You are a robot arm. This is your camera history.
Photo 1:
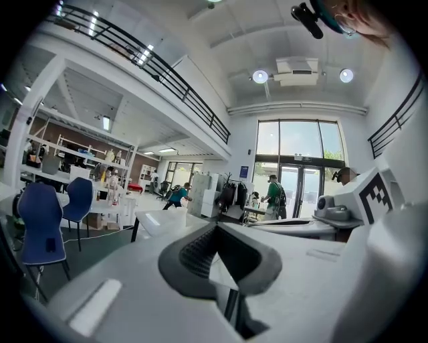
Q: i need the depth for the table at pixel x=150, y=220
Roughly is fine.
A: approximately 3 feet
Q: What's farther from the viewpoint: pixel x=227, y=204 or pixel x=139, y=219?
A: pixel x=227, y=204
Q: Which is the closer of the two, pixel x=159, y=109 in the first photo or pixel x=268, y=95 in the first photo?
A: pixel x=159, y=109 in the first photo
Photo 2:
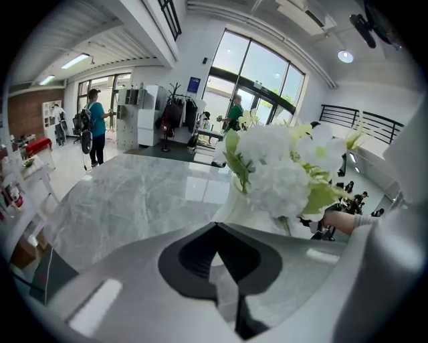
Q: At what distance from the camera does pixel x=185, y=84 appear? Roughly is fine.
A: approximately 7 feet
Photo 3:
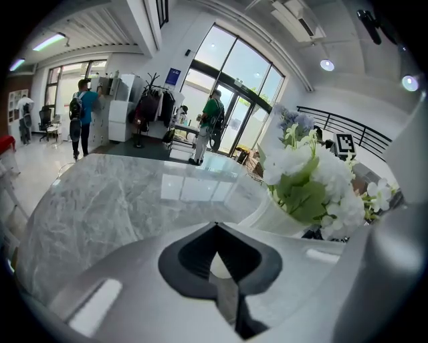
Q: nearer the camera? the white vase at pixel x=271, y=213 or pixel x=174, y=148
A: the white vase at pixel x=271, y=213
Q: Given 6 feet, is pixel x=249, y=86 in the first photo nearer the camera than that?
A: no
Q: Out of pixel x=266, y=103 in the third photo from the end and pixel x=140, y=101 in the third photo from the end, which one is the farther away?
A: pixel x=266, y=103 in the third photo from the end
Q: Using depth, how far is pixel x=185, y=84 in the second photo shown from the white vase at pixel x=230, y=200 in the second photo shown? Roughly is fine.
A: approximately 11 feet
